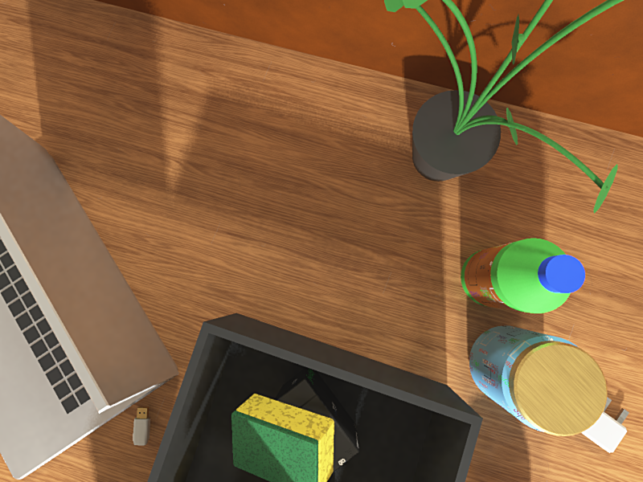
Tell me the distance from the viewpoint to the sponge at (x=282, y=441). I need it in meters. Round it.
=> 0.35m.
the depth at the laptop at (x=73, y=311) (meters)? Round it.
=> 0.32m.
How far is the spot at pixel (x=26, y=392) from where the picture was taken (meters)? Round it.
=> 0.48m.
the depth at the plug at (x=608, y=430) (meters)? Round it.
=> 0.45m.
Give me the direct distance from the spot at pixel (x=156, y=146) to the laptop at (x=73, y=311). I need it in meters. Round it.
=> 0.27m.
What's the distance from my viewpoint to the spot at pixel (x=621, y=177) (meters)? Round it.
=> 0.49m.
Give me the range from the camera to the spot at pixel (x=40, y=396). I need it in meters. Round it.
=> 0.48m.
